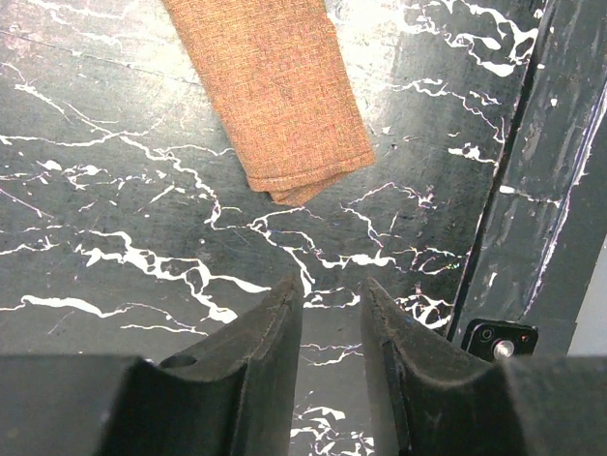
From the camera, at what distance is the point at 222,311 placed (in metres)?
0.31

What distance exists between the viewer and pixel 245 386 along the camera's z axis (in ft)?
0.20

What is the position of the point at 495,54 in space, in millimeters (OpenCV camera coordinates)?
(140, -126, 294)

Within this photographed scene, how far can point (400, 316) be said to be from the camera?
101 mm

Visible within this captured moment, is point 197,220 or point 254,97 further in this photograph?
point 197,220

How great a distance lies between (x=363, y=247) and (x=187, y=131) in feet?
0.49

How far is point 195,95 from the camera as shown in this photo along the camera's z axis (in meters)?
0.27

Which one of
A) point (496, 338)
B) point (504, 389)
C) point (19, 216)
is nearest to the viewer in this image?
point (504, 389)

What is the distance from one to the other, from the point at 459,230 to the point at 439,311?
7.0 cm

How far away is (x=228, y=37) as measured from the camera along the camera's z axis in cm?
23.8

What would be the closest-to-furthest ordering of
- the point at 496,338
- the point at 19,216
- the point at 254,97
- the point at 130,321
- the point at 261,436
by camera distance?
the point at 261,436 < the point at 254,97 < the point at 19,216 < the point at 130,321 < the point at 496,338

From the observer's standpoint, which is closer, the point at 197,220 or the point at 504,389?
the point at 504,389

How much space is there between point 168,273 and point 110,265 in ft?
0.12

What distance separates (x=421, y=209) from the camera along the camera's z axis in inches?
12.42

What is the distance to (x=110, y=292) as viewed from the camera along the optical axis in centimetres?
29.5

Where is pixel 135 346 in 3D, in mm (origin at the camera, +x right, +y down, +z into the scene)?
(-119, 84, 307)

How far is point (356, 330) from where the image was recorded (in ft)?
1.09

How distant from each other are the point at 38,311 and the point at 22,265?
0.03 m

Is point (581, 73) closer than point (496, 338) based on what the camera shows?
Yes

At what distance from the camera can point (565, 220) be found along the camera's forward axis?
336 mm

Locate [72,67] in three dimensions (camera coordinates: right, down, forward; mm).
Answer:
(-136, -95, 258)

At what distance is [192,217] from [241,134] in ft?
0.23

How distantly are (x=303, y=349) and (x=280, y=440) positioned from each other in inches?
9.31
